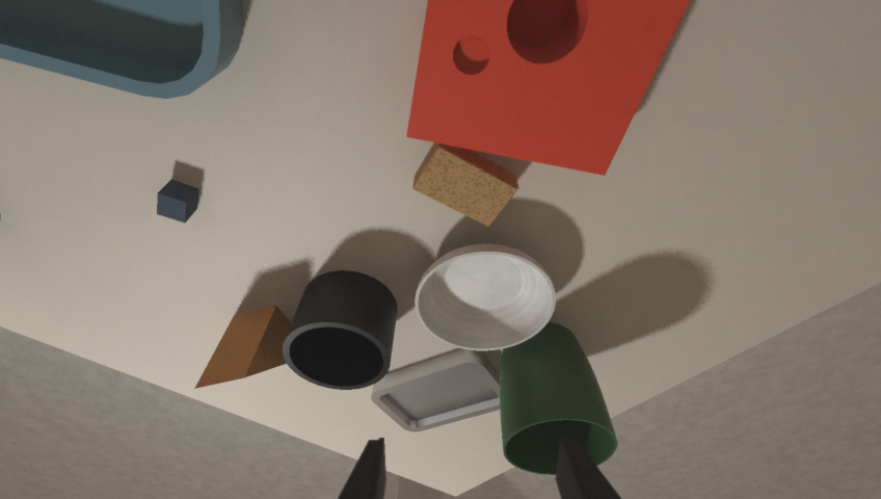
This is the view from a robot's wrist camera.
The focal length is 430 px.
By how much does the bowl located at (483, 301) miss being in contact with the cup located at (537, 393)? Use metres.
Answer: 0.01
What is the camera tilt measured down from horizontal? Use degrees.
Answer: 52
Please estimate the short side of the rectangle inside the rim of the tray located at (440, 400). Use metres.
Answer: 0.07
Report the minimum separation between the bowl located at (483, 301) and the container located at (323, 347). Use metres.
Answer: 0.02
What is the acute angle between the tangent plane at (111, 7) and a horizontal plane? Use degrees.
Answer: 0
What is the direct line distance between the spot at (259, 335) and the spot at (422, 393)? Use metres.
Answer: 0.17
